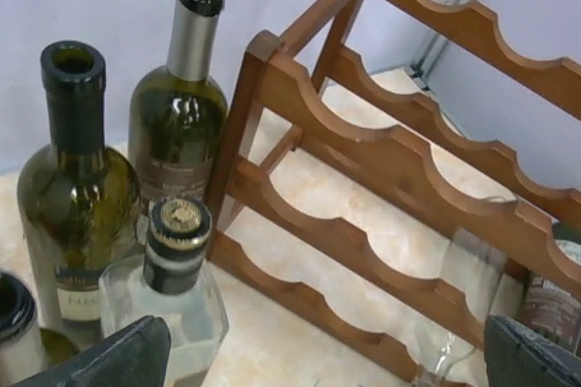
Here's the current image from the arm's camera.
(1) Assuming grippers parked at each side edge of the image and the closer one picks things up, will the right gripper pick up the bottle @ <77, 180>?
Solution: No.
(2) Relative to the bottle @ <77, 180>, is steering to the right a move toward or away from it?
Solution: Away from.
